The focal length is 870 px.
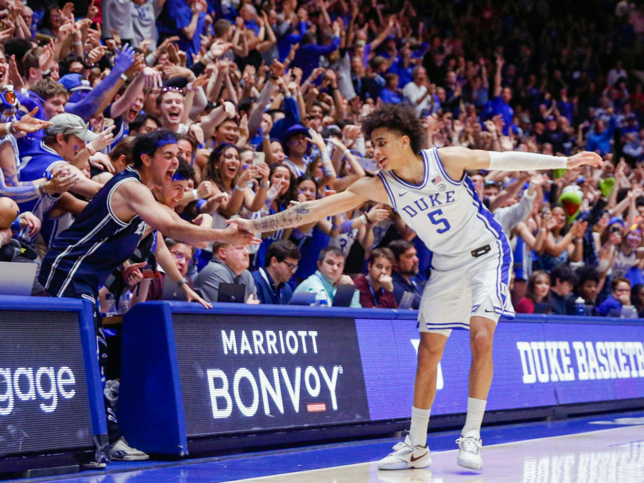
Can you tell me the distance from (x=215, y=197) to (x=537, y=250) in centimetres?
558

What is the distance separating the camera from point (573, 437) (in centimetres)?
667

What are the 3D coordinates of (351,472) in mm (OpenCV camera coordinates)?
(165, 1293, 4859)

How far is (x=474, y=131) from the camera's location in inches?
572

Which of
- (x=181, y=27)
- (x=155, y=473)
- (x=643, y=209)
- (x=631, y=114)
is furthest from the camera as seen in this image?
(x=631, y=114)

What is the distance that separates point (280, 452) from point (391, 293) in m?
3.04

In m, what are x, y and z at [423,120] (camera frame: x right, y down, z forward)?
(1.34, -1.60, 11.47)

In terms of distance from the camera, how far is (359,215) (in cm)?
1031

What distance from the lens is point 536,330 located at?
8188 millimetres

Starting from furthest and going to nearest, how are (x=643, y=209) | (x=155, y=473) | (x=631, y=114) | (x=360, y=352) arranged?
1. (x=631, y=114)
2. (x=643, y=209)
3. (x=360, y=352)
4. (x=155, y=473)

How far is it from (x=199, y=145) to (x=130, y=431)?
4050mm

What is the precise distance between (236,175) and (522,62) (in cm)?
1481

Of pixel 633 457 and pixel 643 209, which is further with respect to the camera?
pixel 643 209

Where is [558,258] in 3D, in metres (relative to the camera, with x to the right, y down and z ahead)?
(3.13, 0.23, 11.52)

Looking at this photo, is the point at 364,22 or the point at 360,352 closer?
the point at 360,352

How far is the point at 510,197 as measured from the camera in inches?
396

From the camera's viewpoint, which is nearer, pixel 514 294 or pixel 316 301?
pixel 316 301

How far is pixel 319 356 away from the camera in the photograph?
6.24 m

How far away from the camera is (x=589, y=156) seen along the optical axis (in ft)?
17.9

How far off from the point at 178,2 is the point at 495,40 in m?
11.9

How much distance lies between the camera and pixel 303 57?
1352 cm

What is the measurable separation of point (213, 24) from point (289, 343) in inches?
306

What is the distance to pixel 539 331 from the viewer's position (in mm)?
8219
